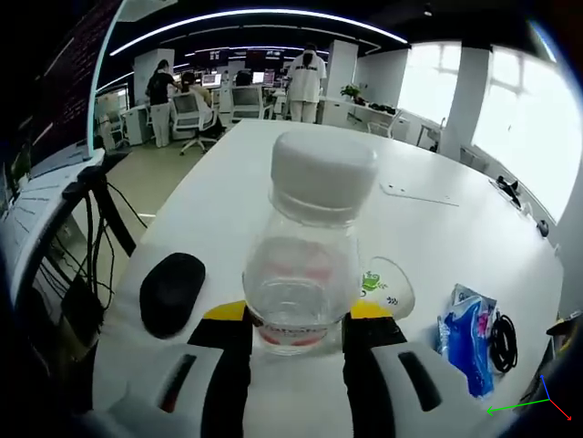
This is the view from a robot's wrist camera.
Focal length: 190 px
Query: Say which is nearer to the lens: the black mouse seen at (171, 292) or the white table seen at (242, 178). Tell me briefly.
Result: Closer: the black mouse
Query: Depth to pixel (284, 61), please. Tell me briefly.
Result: Estimated at 2363mm.
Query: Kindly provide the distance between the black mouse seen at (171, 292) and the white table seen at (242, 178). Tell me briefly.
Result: It's about 275mm.
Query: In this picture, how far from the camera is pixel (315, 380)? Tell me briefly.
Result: Around 128mm.
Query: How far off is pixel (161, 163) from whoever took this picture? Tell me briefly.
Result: Somewhere near 2007mm.
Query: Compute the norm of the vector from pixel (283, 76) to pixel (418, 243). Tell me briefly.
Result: Looks like 3285mm.
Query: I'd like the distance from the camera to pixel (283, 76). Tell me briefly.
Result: Around 2527mm.
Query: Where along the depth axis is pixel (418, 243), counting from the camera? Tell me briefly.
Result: About 284mm from the camera.
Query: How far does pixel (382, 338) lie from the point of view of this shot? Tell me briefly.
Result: It's roughly 61mm from the lens.
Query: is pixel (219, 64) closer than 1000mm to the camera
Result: no
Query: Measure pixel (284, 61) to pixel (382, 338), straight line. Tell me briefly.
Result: The distance is about 3467mm.
